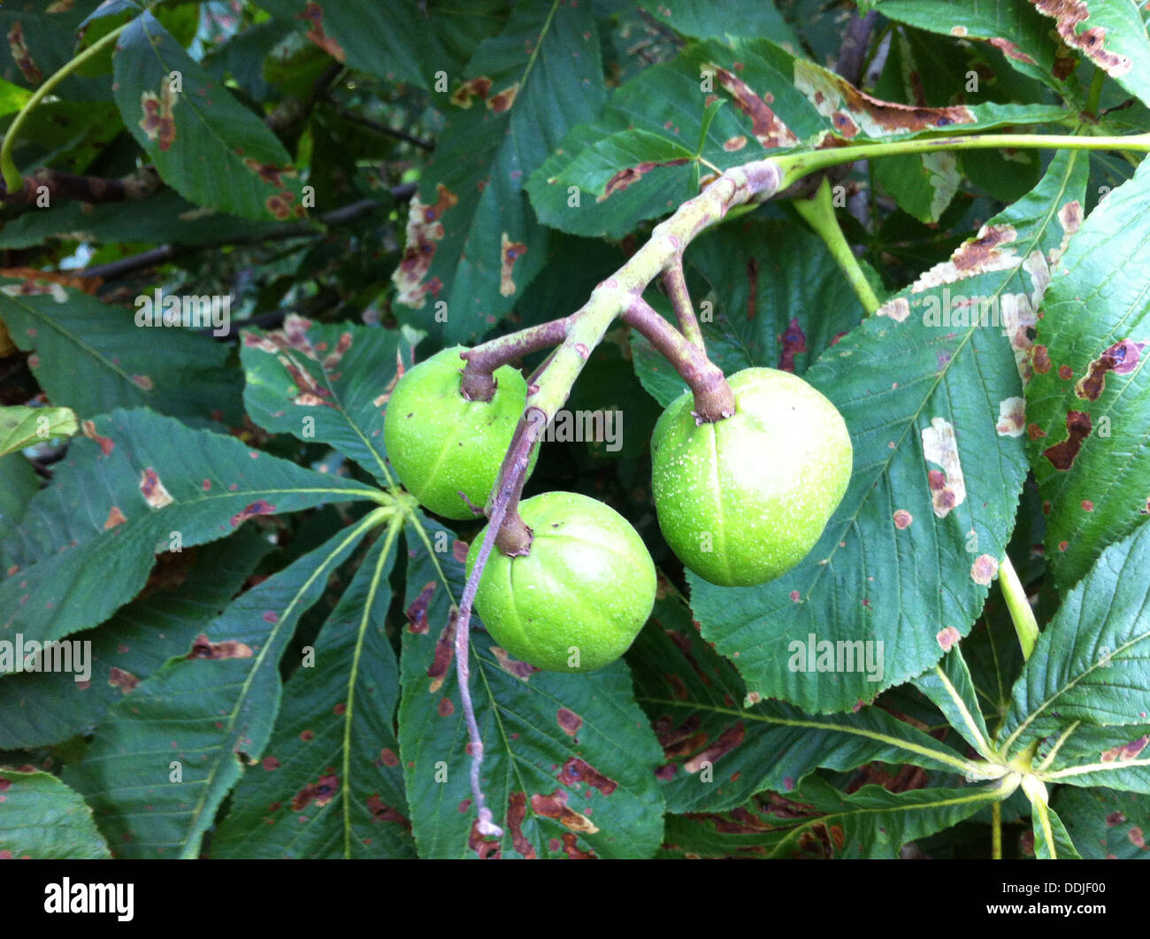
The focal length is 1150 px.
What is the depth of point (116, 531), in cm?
35.7
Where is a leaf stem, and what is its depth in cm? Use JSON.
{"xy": [836, 242], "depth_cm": 31.6}
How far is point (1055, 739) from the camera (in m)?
0.298
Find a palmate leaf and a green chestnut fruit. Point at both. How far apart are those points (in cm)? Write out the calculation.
Palmate leaf: at (915, 466), depth: about 28.8 cm
Green chestnut fruit: at (750, 479), depth: about 22.7 cm
Offset in the image plane: about 5.0 cm
Depth offset = 28.8 - 22.7 = 6.1 cm
Straight-line distance = sqrt(offset in the image plane^2 + depth offset^2) = sqrt(5.0^2 + 6.1^2) = 7.9 cm
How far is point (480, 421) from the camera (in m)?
0.242
